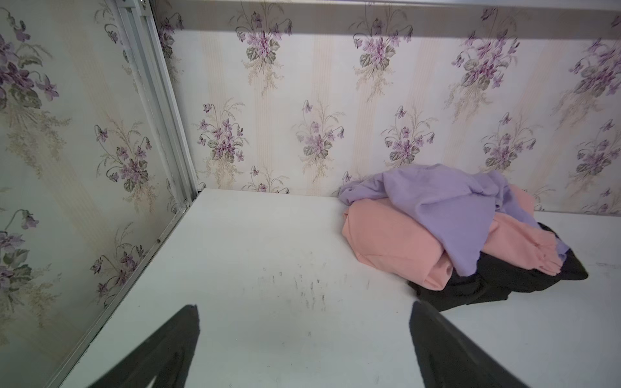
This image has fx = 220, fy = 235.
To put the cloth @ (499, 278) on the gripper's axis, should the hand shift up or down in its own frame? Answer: down
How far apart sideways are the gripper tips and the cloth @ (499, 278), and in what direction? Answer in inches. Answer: right 12 inches
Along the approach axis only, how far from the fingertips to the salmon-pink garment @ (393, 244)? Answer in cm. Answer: 20 centimetres
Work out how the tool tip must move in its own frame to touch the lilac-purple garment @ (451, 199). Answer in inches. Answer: right 10 inches, down 3 inches, forward 10 inches
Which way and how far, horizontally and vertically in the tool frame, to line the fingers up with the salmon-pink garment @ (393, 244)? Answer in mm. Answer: right 138 millimetres, down 132 millimetres
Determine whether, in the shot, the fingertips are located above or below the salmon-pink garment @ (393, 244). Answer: below
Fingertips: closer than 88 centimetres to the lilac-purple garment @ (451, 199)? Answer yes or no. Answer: yes
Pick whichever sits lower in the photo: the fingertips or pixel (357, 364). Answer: pixel (357, 364)
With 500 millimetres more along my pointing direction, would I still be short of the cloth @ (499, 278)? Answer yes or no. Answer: no
